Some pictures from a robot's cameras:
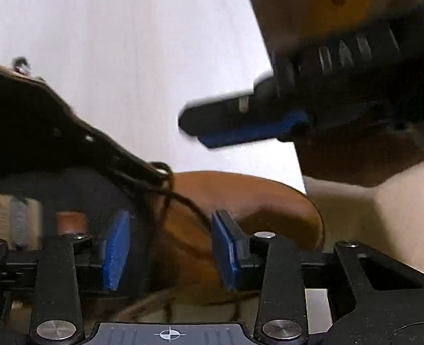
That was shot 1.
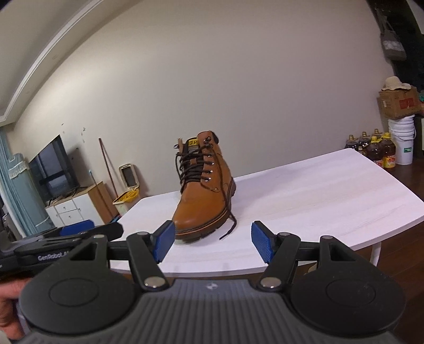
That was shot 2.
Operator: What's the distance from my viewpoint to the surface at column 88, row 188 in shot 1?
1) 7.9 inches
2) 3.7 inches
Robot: 1)
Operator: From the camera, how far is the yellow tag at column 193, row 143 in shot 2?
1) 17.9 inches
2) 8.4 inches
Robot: 1)
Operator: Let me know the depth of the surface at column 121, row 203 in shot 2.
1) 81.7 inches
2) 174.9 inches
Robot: 1)
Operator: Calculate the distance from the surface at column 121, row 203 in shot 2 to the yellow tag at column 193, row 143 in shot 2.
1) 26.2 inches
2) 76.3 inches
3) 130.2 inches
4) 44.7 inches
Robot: 2)
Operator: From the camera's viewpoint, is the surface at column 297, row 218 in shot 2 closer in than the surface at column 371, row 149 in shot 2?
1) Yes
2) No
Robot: 1)
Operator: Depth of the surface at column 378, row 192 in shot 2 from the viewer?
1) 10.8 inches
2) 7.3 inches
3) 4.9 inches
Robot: 1)
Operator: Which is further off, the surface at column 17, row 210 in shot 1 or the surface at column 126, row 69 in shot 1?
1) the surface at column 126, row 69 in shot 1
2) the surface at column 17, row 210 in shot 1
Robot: 1)
